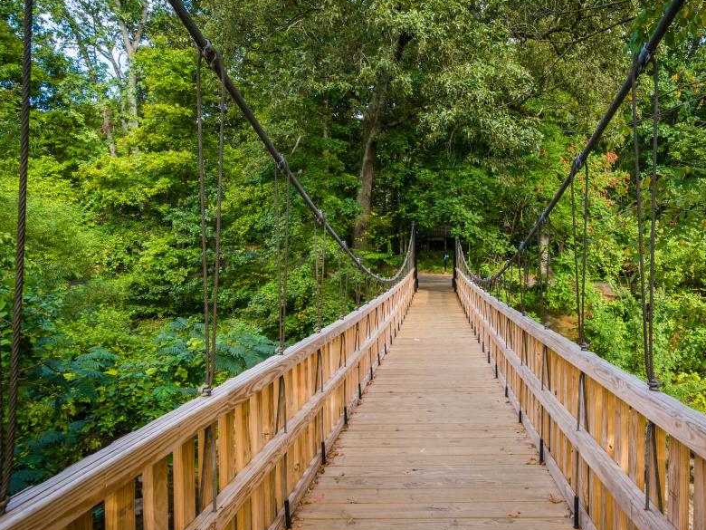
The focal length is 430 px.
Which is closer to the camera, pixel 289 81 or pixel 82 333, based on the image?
pixel 82 333

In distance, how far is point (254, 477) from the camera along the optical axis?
1.71 metres

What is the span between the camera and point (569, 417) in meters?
2.12

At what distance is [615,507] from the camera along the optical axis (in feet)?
5.25

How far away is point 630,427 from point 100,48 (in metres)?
17.4

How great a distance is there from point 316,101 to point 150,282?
6080mm

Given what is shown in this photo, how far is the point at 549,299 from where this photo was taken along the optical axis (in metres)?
9.60

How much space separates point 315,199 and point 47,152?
875cm

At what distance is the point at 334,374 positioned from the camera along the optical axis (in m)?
3.06

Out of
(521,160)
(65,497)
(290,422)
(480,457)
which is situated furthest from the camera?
(521,160)

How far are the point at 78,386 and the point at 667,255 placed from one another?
8.05 meters

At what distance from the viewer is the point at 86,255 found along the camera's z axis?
9.96m

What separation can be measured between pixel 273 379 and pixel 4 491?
4.02 ft

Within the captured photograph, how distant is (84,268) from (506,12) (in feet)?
34.6

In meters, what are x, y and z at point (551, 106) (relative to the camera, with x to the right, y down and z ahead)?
(4.76, -3.78, 9.81)

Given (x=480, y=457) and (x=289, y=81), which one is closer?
(x=480, y=457)

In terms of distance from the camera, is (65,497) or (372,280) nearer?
(65,497)

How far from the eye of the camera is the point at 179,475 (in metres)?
1.33

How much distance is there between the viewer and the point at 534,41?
736 centimetres

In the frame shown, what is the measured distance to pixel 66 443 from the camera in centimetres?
276

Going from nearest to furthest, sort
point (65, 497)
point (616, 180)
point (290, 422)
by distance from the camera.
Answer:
point (65, 497) < point (290, 422) < point (616, 180)

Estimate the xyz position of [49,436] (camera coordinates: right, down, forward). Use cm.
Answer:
(-165, 93, 248)

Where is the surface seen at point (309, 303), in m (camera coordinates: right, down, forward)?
(-0.93, 0.84, 9.45)
